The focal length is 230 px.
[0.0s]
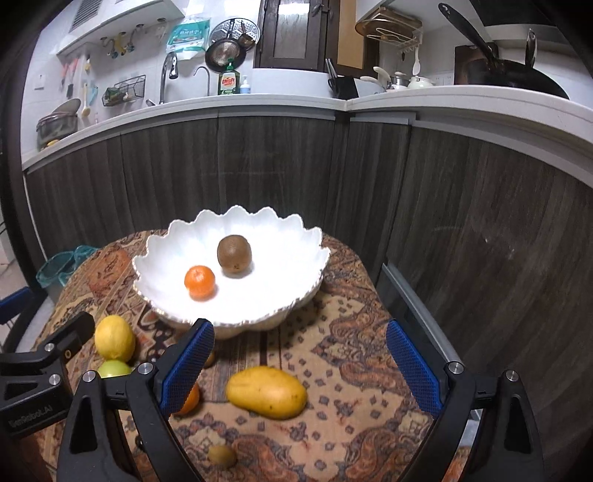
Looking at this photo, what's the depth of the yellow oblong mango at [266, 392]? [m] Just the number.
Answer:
0.170
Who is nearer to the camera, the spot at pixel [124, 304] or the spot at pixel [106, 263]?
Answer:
spot at pixel [124, 304]
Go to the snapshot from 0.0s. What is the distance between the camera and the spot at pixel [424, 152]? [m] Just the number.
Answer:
0.346
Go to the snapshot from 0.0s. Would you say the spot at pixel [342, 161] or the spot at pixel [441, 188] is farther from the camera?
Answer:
spot at pixel [342, 161]
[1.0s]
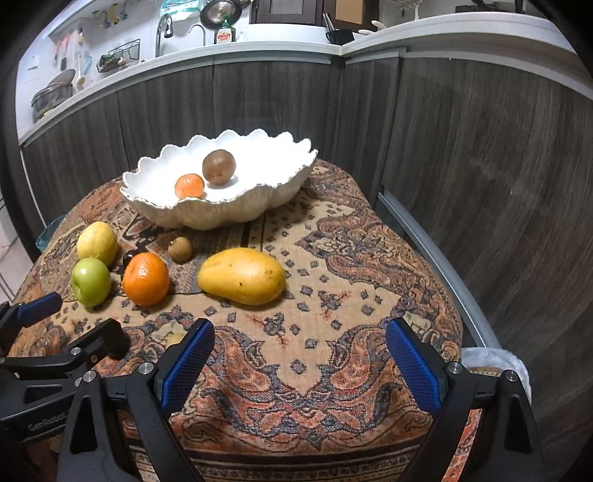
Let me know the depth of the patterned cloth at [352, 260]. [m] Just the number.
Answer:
0.227
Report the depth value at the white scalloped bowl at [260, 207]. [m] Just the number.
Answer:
0.224
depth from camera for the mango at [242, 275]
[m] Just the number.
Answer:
0.165
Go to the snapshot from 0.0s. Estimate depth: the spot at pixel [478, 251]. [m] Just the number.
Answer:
0.251
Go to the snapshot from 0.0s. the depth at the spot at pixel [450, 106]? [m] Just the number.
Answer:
0.234
